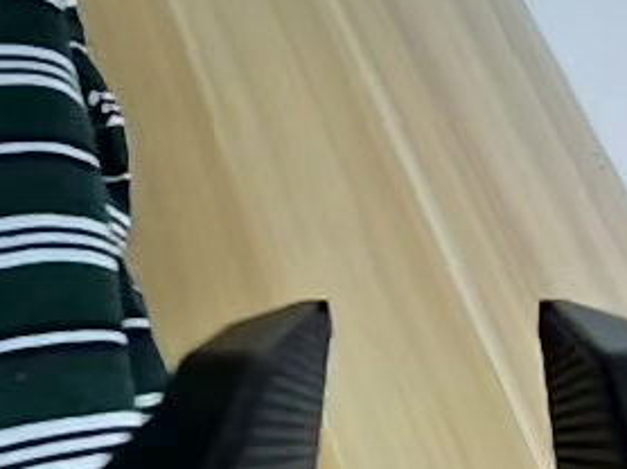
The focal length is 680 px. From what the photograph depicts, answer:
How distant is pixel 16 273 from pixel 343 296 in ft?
0.481

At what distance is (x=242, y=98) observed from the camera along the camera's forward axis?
320 millimetres

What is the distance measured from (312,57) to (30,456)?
0.905 ft

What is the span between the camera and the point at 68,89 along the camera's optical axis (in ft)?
0.736

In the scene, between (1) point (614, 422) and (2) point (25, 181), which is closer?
(1) point (614, 422)

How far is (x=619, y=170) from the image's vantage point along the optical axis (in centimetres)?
63.6

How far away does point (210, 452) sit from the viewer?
0.211 feet

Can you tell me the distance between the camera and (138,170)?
0.248m

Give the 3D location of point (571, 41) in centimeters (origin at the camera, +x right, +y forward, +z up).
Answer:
(26.2, 68.4, 19.5)

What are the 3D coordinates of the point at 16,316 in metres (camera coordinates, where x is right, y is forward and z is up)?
(-0.070, 0.169, -0.020)

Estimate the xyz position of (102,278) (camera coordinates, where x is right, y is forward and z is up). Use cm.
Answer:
(-5.7, 19.2, -1.2)

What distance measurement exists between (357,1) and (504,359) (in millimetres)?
242

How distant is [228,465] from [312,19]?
36.3 centimetres

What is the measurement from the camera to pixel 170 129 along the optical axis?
27.5cm

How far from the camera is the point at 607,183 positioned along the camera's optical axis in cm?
61.3

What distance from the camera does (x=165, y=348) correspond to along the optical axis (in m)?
0.212

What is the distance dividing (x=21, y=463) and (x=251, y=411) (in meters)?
0.105

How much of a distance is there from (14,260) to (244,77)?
177mm

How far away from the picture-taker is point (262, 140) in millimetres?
315
